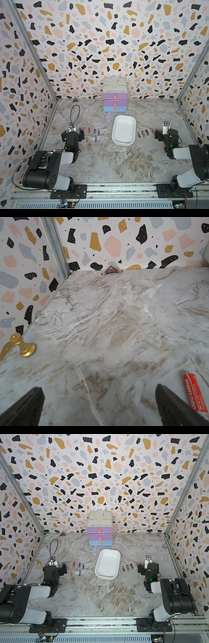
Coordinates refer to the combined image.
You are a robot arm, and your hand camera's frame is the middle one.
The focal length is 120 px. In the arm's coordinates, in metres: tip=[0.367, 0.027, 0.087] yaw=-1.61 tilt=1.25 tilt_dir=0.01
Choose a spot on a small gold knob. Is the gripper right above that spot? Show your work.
Small gold knob: at (23, 345)
Spot straight below the gripper: (107, 413)
Offset right in the image ≈ -0.149 m
Offset up in the image ≈ 0.097 m
Image right, in the arm's axes = (cos(yaw), sin(yaw)) = (cos(-1.61), sin(-1.61)) = (-0.039, -0.999)
Image up, in the arm's axes = (-sin(yaw), cos(yaw)) = (0.999, -0.039)
Move = offset right * image right + offset up * image up = -0.149 * (-0.039, -0.999) + 0.097 * (0.999, -0.039) = (0.103, 0.145) m
New position = tip + move = (0.367, 0.027) + (0.103, 0.145) = (0.470, 0.172) m
Distance to move = sqrt(0.103^2 + 0.145^2) = 0.178 m
Lined up (within 0.02 m)? 0.178 >= 0.02, so no
